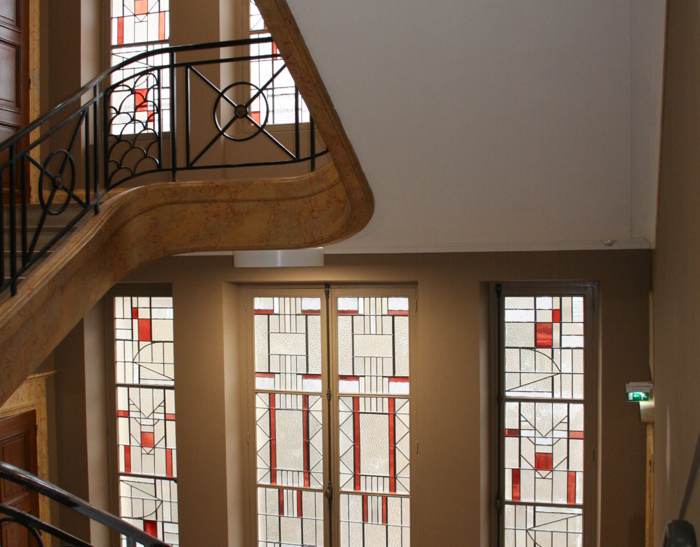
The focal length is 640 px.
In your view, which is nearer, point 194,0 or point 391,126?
point 391,126

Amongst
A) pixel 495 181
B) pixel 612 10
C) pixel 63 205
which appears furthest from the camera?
pixel 63 205

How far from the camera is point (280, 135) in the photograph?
543 cm

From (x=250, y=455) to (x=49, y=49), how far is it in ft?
13.0

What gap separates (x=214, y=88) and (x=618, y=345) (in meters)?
3.36

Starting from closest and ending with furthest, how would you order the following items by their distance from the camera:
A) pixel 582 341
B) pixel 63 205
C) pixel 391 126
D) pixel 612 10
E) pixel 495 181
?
1. pixel 612 10
2. pixel 391 126
3. pixel 495 181
4. pixel 63 205
5. pixel 582 341

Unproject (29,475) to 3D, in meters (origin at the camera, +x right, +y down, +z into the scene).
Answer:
(-1.07, 0.67, 2.14)

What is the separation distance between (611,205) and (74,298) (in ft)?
8.84

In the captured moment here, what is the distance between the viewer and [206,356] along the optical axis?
5535 mm

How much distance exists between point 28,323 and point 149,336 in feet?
9.51

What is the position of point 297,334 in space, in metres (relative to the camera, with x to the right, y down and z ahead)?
(-0.46, 0.54, 5.71)

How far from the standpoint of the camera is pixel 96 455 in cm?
593

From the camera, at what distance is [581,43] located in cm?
167

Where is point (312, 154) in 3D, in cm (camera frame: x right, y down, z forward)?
(-21, -66, 359)

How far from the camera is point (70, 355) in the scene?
19.0ft

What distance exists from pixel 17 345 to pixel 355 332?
3.00 metres

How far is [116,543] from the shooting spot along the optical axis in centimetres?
600

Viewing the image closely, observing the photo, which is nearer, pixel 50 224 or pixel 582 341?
pixel 50 224

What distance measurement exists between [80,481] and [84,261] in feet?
10.6

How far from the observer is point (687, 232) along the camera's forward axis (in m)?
1.36

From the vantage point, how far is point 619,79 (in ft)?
5.98

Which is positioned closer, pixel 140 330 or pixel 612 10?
pixel 612 10

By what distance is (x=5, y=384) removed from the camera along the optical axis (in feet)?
9.89
